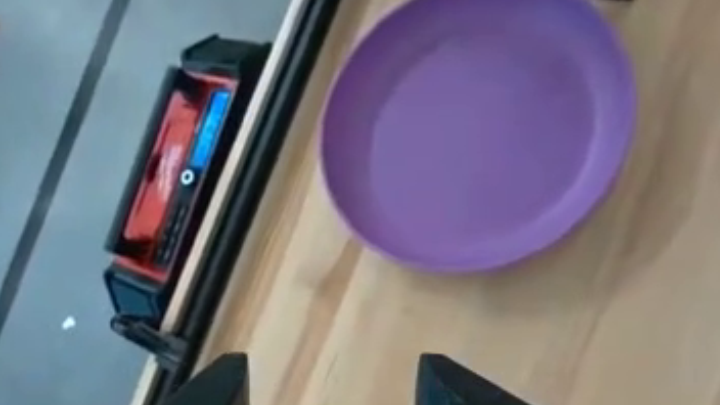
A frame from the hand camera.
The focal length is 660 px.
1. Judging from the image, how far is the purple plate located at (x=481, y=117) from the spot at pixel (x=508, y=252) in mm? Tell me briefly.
approx 96 mm
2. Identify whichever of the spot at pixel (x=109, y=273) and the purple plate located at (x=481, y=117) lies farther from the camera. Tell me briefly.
the spot at pixel (x=109, y=273)
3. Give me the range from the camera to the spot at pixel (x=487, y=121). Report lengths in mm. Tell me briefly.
I'd estimate 452 mm.
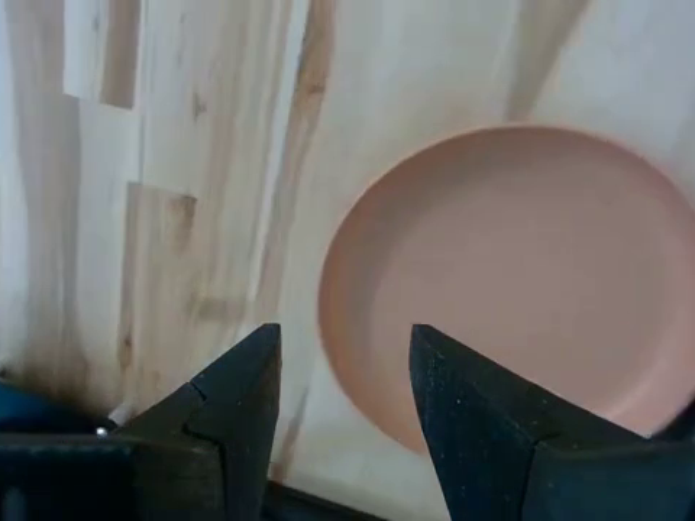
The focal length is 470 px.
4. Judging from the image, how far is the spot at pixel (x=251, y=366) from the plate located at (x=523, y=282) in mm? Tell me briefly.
approx 199 mm
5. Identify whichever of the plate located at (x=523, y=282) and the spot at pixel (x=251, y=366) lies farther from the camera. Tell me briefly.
the plate located at (x=523, y=282)
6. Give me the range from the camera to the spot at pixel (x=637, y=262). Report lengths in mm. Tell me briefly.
I'd estimate 235 mm.
